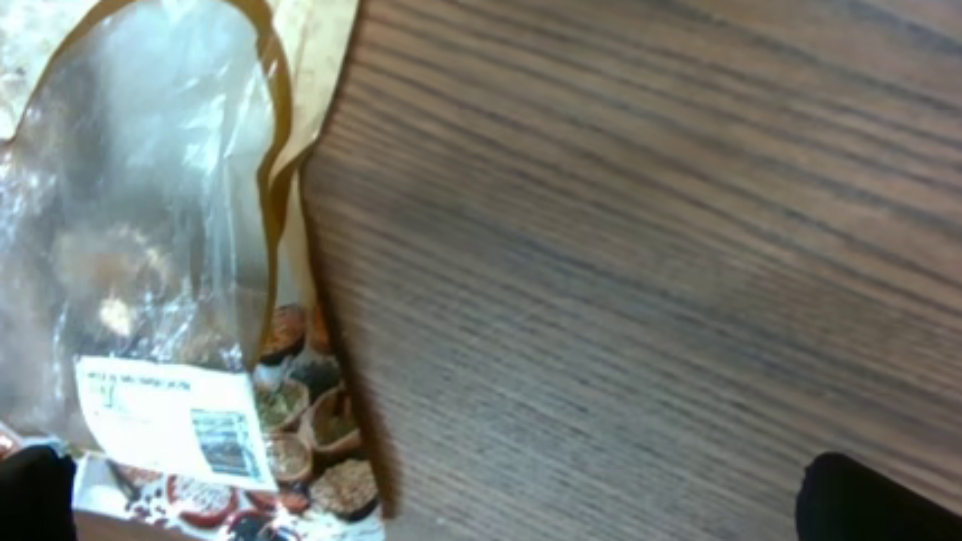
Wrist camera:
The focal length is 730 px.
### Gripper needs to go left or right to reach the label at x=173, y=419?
left

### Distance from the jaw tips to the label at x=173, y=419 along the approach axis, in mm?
73

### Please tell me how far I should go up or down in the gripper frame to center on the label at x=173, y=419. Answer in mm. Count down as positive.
49

